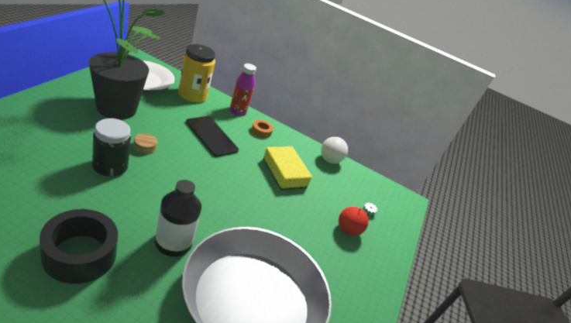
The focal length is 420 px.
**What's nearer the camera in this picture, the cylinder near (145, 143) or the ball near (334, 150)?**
Looking at the cylinder near (145, 143) and the ball near (334, 150), the camera sits closer to the cylinder.

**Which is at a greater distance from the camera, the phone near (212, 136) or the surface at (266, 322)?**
Given the phone near (212, 136) and the surface at (266, 322), the farther one from the lens is the phone near (212, 136).

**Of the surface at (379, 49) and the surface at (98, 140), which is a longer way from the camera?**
Seen from the camera, of the surface at (379, 49) and the surface at (98, 140) the further one is the surface at (379, 49).

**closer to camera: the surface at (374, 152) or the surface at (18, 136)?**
Weighing the surface at (374, 152) against the surface at (18, 136) for camera distance, the nearer is the surface at (18, 136).

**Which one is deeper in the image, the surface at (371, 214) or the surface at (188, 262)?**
Out of the surface at (188, 262) and the surface at (371, 214), the one further from the camera is the surface at (371, 214).

